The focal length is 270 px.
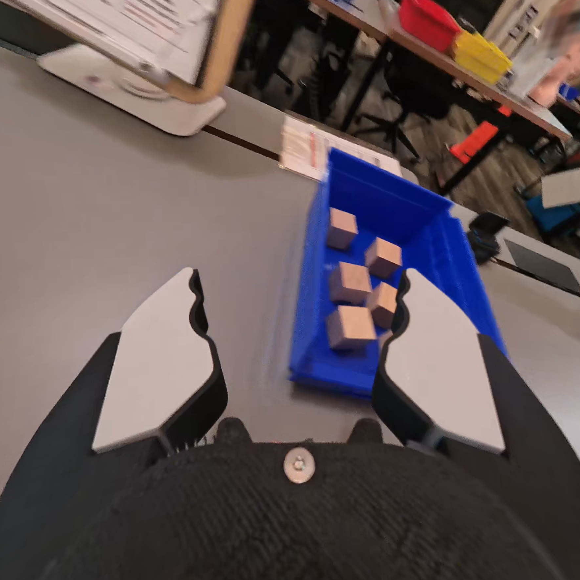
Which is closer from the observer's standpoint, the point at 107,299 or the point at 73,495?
the point at 73,495

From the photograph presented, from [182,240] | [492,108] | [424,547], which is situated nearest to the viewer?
[424,547]

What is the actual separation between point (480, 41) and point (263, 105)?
149.5 centimetres

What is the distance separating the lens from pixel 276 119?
53.3 centimetres

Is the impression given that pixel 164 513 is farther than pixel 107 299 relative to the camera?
No

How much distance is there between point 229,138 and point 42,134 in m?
0.243

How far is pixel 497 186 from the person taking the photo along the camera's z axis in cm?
275.5

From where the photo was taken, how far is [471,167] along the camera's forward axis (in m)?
1.950

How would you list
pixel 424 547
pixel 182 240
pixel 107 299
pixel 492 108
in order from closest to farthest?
pixel 424 547
pixel 107 299
pixel 182 240
pixel 492 108

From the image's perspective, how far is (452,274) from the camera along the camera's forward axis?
34.9 centimetres

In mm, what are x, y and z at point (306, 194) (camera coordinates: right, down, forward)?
(29, -164, 445)

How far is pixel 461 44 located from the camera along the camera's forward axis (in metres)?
1.238

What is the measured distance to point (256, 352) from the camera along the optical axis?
0.943 feet

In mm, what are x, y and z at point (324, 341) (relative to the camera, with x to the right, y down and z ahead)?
(43, 60, 318)

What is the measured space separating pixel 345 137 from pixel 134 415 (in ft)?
2.189

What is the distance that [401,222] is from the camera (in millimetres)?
429

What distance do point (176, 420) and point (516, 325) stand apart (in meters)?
0.647

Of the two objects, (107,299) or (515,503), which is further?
(107,299)

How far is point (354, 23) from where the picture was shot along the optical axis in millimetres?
1153

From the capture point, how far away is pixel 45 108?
35.0 cm

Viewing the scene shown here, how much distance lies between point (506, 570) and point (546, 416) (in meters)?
0.038

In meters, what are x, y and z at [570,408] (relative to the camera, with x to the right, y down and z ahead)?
(0.483, 0.202, 0.446)
